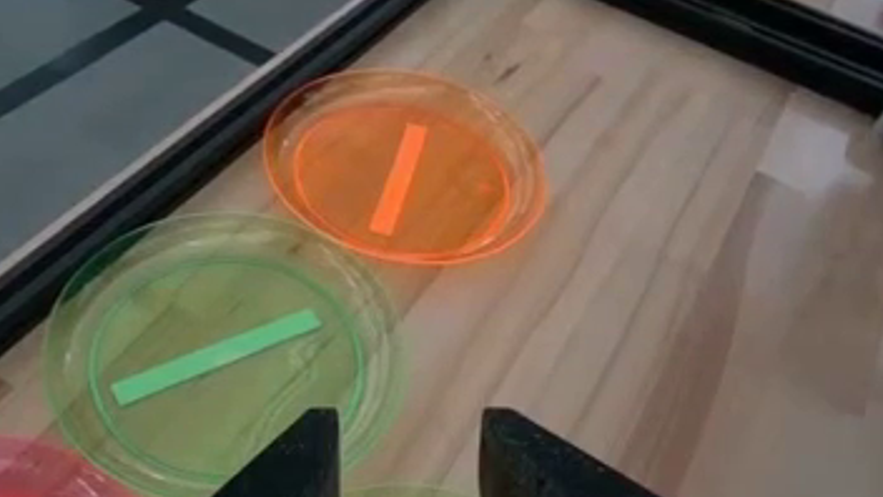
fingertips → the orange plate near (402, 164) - 369 mm
